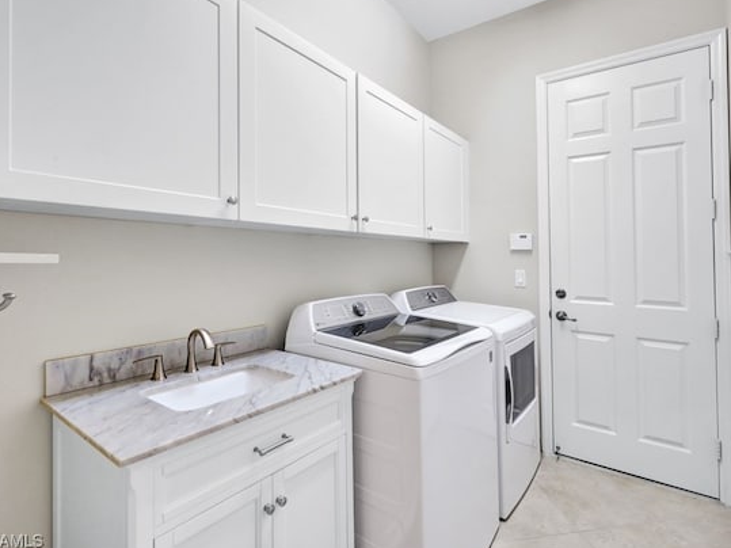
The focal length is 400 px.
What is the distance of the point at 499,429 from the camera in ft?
6.18

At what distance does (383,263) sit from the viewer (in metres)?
2.51

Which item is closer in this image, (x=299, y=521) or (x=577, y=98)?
(x=299, y=521)

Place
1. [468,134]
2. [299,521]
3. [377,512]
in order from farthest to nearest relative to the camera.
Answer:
[468,134] > [377,512] > [299,521]

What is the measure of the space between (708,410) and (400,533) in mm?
1820

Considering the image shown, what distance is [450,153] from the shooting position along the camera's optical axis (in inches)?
102

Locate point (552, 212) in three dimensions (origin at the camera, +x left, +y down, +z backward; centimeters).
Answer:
(-121, -40, -249)

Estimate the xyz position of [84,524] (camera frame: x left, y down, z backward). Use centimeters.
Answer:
(72, 64, -107)

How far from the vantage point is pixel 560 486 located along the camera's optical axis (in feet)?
7.20

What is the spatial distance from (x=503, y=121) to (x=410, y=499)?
2376mm

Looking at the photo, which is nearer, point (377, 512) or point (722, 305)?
point (377, 512)

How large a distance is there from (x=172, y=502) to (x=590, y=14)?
3.13 metres

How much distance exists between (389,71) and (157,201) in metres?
2.00

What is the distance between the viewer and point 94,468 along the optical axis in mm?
1032

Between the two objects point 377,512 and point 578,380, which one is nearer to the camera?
point 377,512

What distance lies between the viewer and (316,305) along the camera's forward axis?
5.99 ft

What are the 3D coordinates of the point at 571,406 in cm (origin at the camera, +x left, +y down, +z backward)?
(-129, 83, -244)

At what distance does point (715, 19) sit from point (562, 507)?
8.76ft

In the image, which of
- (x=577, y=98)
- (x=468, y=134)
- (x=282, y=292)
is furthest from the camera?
(x=468, y=134)

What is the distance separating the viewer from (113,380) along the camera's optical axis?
133 centimetres

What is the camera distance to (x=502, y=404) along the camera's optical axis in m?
1.88

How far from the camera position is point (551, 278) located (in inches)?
98.5

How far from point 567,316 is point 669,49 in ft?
5.25
